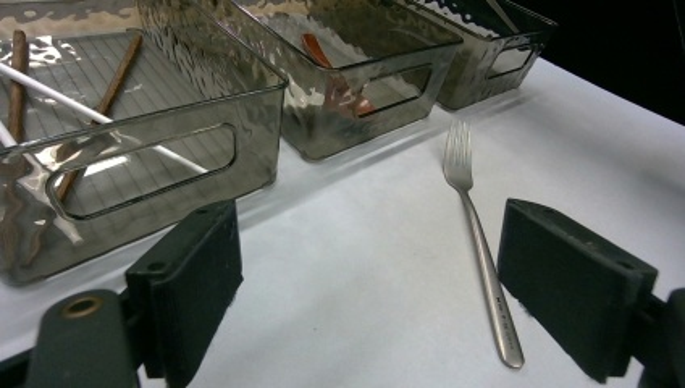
Operator: How much is the distance from the spot at pixel <68, 31> to the spot at pixel <0, 219>?
(A) 22in
(B) 5in
(C) 11in
(D) 3in
Robot: C
Operator: How much is the distance from the spot at pixel <178, 33> to the spot at pixel <281, 282>?
(A) 9in
(B) 17in
Robot: A
Operator: How much is the distance from the spot at pixel <443, 358> to the spot at pixel <343, 73>?
(A) 7in
(B) 13in
Robot: A
